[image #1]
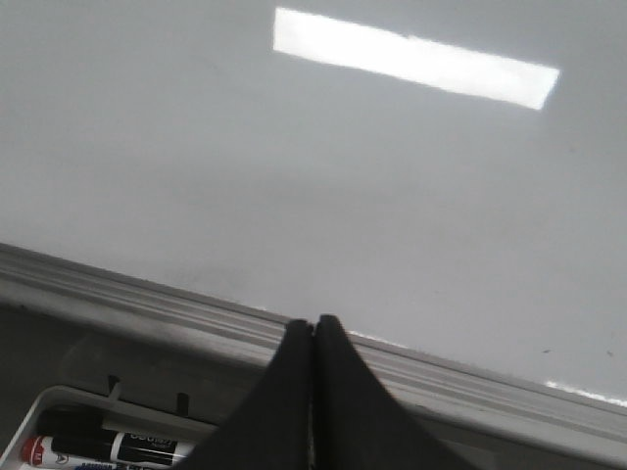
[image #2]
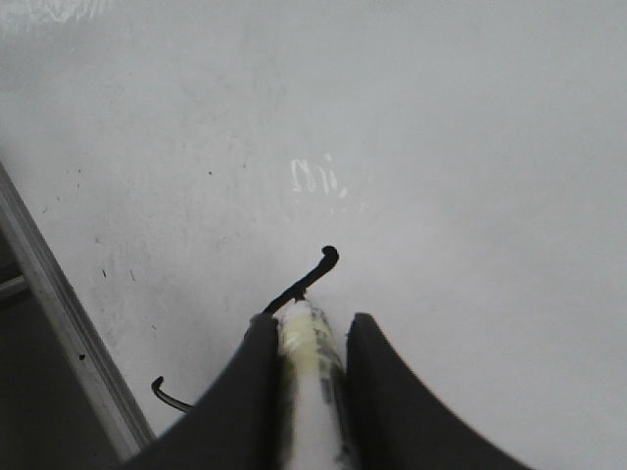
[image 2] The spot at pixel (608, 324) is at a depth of 13.2 cm.
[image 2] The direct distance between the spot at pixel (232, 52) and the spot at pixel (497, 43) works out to 11.2 cm.
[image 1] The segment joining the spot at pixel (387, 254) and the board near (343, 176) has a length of 4.0 cm.
